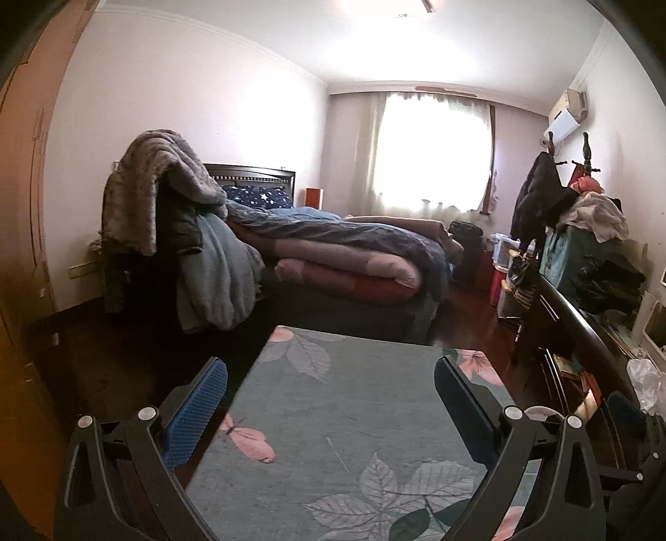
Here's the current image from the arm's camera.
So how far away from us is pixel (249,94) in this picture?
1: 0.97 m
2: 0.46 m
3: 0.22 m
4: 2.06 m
4: 2.06 m
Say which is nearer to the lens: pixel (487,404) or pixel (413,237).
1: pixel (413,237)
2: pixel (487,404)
2: pixel (487,404)
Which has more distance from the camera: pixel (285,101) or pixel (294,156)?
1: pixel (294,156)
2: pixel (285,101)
1: pixel (294,156)
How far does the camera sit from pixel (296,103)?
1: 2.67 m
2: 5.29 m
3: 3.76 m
1: 2.67 m
